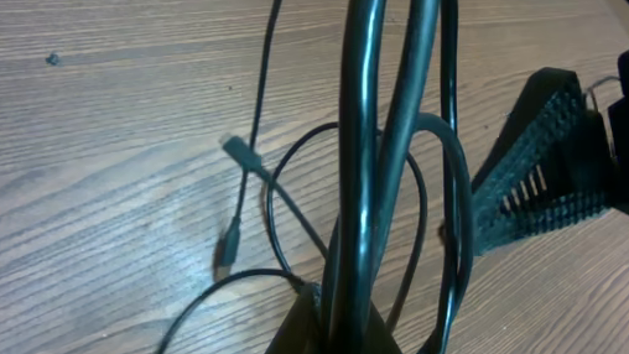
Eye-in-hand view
From the camera's viewpoint, the closer of the point at <43, 271> and the point at <513, 160> is the point at <513, 160>.
The point at <390, 24> is at a depth of 483mm.
The estimated depth of the point at <618, 307> from the camera is 454mm.
From the lens, the point at <325, 9> is about 452mm away.
